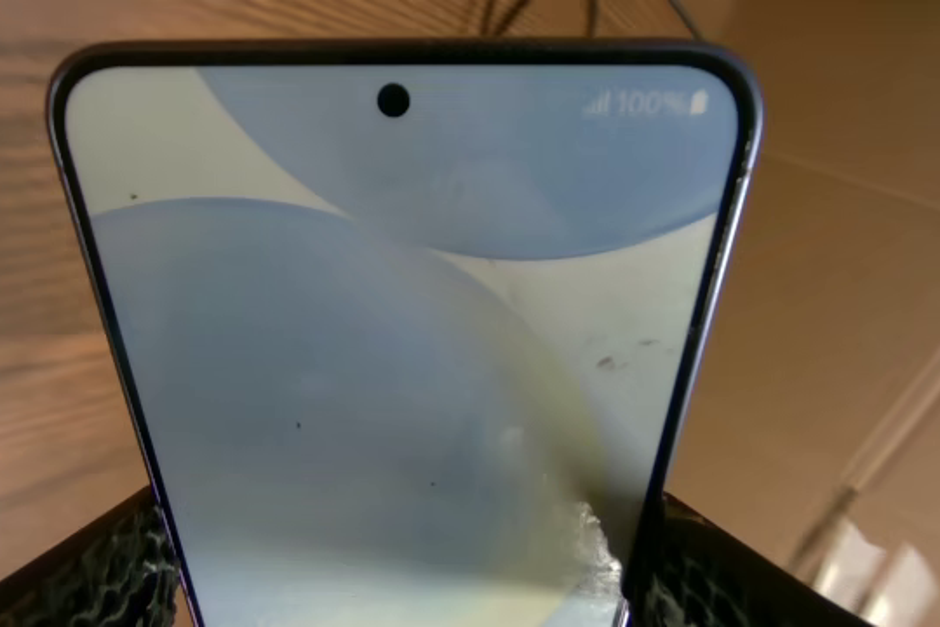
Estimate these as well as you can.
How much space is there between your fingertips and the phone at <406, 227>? About 54 mm.
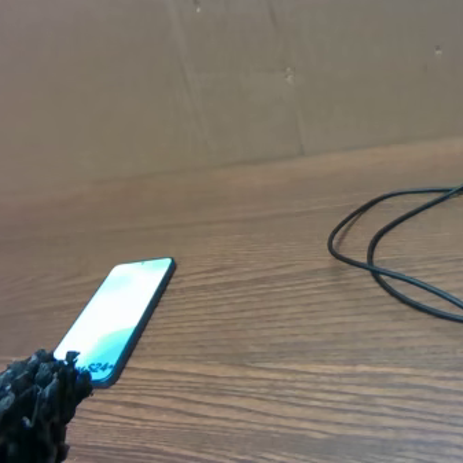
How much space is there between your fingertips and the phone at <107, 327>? About 353 mm.
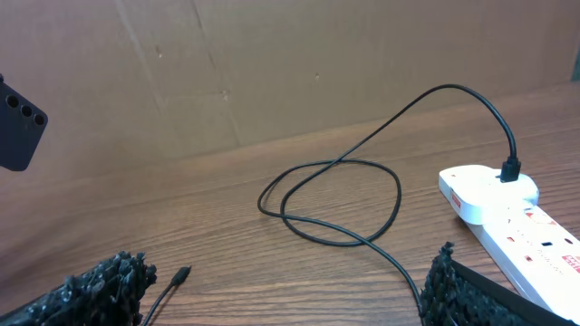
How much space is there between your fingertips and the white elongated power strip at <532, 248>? About 263 mm.
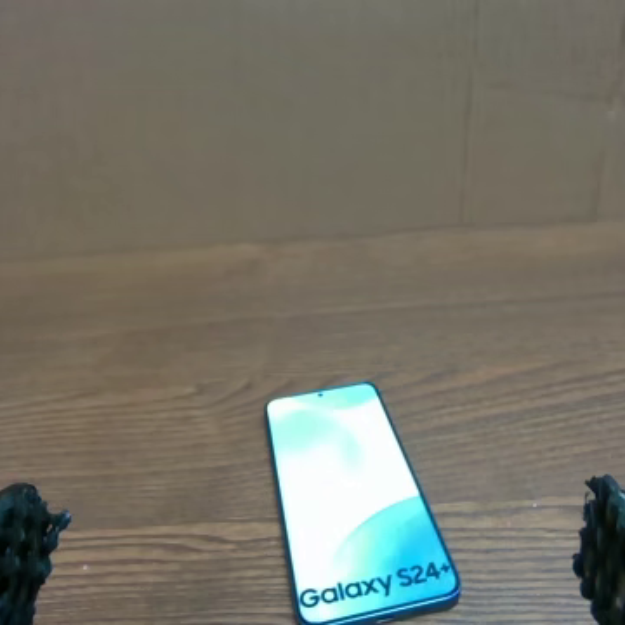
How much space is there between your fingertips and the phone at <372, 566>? About 188 mm.
